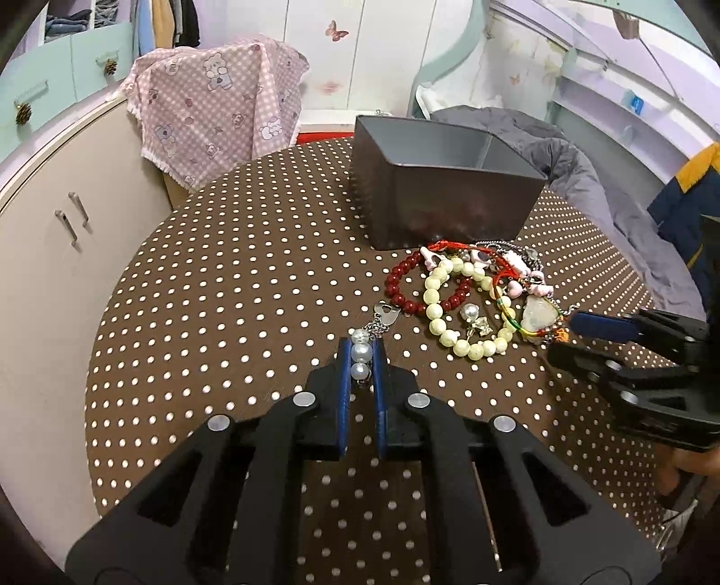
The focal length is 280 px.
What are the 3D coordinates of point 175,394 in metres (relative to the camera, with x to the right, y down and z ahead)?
(-0.095, 0.059, 0.110)

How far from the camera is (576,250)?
238 millimetres

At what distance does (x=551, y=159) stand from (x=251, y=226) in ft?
3.89

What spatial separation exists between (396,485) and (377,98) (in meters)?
1.74

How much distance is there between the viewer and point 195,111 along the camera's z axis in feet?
2.15

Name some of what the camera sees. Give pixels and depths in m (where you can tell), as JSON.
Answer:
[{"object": "round table", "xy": [224, 293], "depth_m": 0.155}, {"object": "cream cabinet", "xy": [58, 252]}, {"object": "dark grey box", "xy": [443, 179], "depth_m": 0.159}, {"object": "red bead bracelet", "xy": [395, 288]}, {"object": "cream pearl bracelet", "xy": [438, 324]}]

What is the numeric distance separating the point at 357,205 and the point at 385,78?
1539 millimetres

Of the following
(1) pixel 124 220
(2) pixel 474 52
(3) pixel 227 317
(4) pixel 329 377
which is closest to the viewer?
(4) pixel 329 377

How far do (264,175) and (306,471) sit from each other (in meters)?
0.25

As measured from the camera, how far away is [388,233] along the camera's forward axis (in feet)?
0.61

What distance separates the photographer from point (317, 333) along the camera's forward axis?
14.7cm

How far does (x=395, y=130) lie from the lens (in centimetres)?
21.5

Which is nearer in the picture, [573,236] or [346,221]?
[346,221]

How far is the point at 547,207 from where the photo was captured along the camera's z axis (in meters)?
0.29

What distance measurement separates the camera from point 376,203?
0.17 metres

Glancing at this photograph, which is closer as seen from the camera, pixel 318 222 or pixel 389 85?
pixel 318 222

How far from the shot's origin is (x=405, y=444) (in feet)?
0.20

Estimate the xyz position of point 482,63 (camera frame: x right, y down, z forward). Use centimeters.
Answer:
(76.0, -135.4, 123.7)
